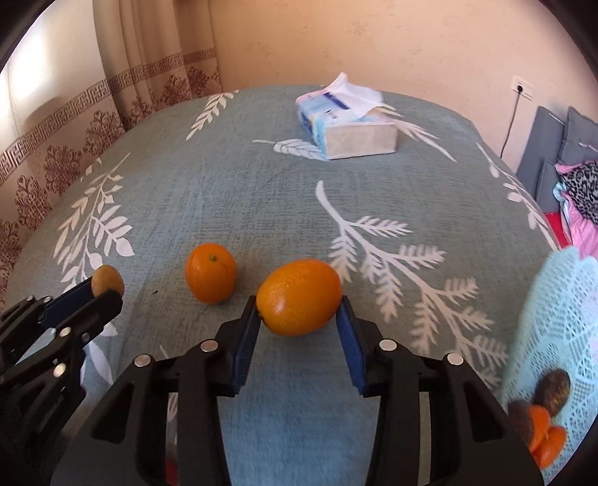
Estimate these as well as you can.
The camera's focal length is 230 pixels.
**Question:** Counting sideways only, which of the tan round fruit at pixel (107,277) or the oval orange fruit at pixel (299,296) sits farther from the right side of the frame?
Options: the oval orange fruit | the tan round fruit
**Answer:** the tan round fruit

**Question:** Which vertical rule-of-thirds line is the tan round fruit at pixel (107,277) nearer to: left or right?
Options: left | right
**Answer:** left

